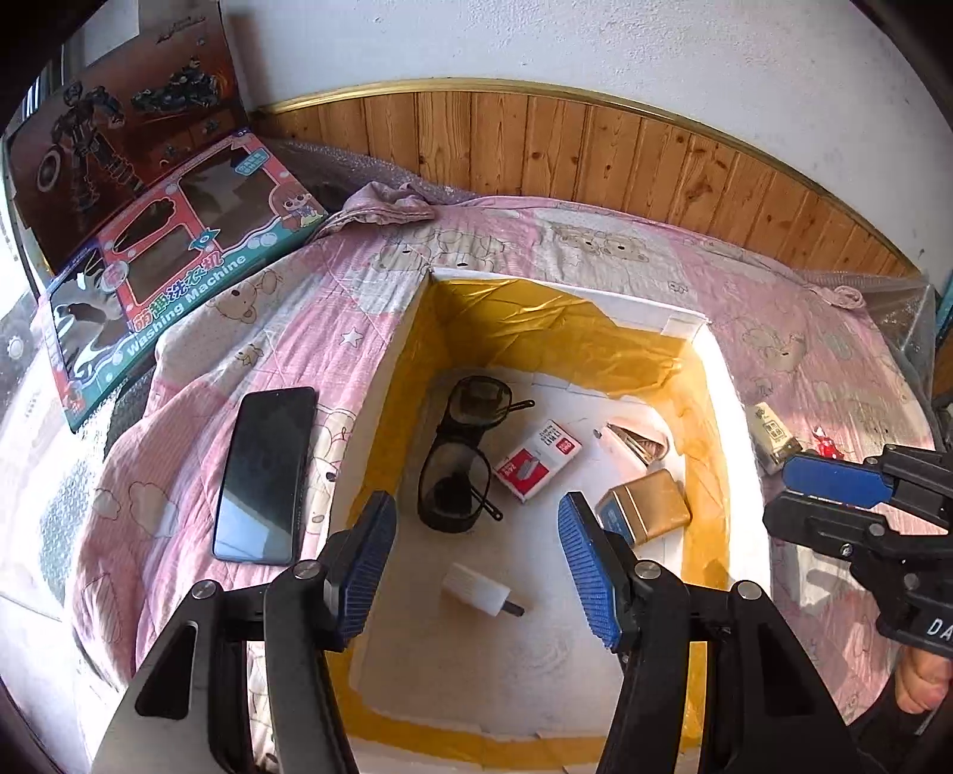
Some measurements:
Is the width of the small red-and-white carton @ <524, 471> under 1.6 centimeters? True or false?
false
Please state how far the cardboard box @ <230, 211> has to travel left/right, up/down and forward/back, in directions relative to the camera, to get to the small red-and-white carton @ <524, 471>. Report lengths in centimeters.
right 39.8, then down 33.5, then back 11.2
